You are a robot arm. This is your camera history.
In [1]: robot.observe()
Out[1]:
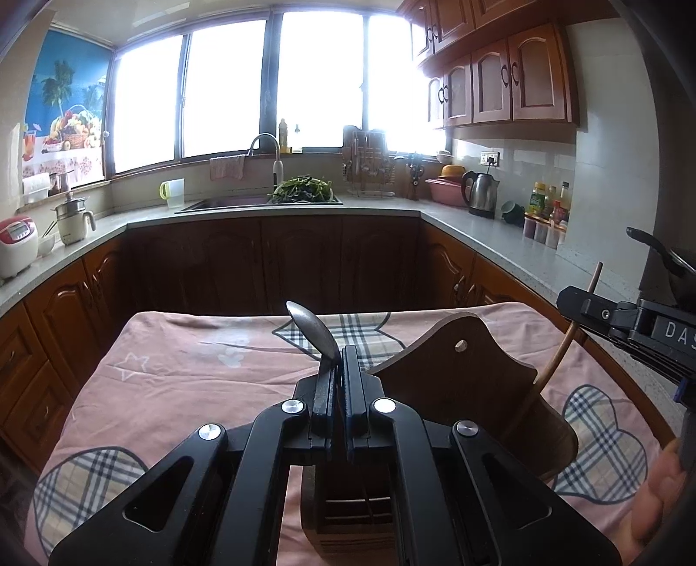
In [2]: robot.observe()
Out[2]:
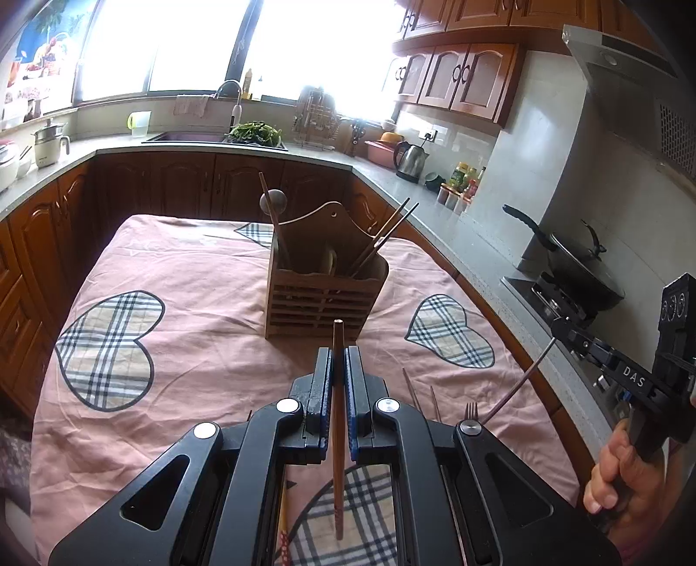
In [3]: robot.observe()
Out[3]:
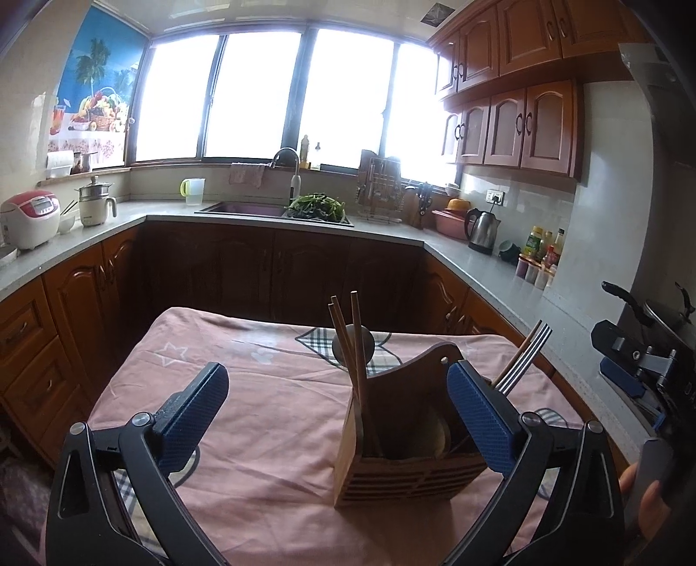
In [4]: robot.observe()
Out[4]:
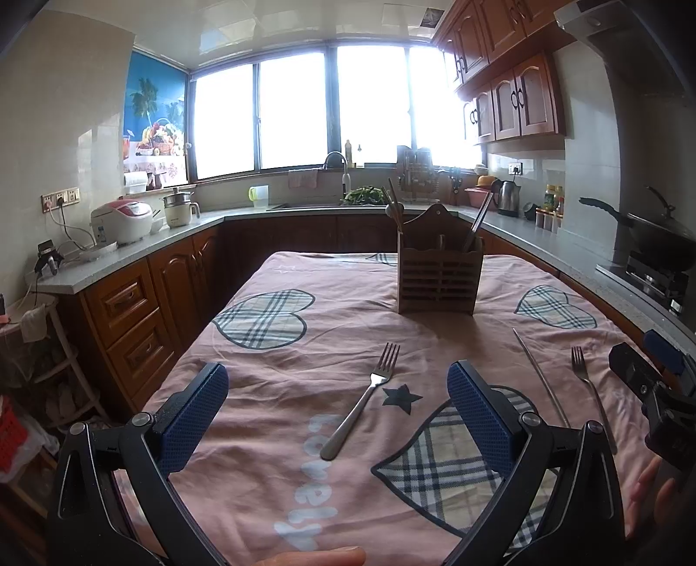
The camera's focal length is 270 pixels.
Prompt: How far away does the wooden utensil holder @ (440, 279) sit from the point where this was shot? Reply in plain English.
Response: The z-distance from the camera to the wooden utensil holder @ (440, 279) is 42.4 centimeters.

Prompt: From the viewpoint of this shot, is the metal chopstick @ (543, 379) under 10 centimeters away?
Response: no

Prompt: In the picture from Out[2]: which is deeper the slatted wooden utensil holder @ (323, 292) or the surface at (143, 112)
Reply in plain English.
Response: Comparing the surface at (143, 112) and the slatted wooden utensil holder @ (323, 292), the more distant object is the surface at (143, 112).

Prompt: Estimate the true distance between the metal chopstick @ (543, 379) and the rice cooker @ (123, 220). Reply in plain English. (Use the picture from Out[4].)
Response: The direct distance between the metal chopstick @ (543, 379) and the rice cooker @ (123, 220) works out to 143.7 centimeters.

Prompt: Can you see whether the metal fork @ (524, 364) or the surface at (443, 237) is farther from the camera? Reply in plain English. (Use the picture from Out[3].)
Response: Looking at the metal fork @ (524, 364) and the surface at (443, 237), the one further back is the surface at (443, 237).

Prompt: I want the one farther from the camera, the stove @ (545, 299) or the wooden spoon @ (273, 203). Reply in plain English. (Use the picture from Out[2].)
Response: Of the stove @ (545, 299) and the wooden spoon @ (273, 203), the one sitting further away is the stove.

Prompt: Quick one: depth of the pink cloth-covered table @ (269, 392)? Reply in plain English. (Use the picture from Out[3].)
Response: The pink cloth-covered table @ (269, 392) appears at a camera distance of 35.3 centimeters.

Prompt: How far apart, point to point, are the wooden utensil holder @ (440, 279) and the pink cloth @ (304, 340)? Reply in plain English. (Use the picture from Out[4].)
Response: The wooden utensil holder @ (440, 279) and the pink cloth @ (304, 340) sit about 24.0 centimeters from each other.

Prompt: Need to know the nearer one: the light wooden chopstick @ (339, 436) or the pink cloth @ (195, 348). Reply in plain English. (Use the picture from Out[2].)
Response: Checking the light wooden chopstick @ (339, 436) against the pink cloth @ (195, 348), the one with less depth is the light wooden chopstick.

